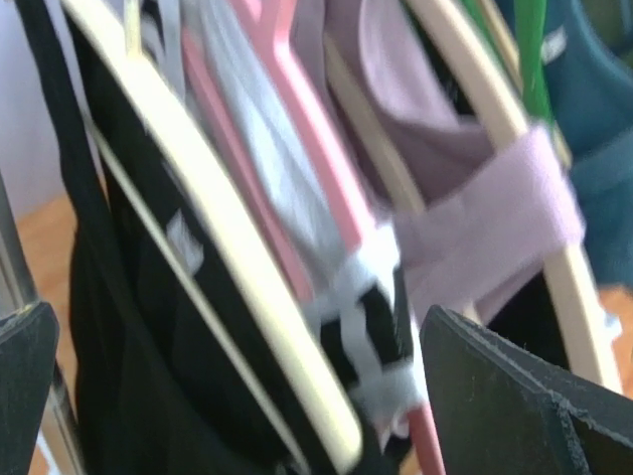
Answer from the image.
**From where the camera is, is pixel (488, 253) the more distant one compared to pixel (53, 287)?**
no

**Tell me the distance from the viewpoint to pixel (615, 92). [centimetres]**
I'd say 33.9 cm.

**Quick one: depth of pixel (463, 264)? [centimetres]**
Close to 31.3 cm.

**Is pixel (39, 273) further away from the camera than pixel (384, 34)?**
yes

**Depth estimate for pixel (381, 140), please. [centimetres]**
It's roughly 35.2 cm from the lens.

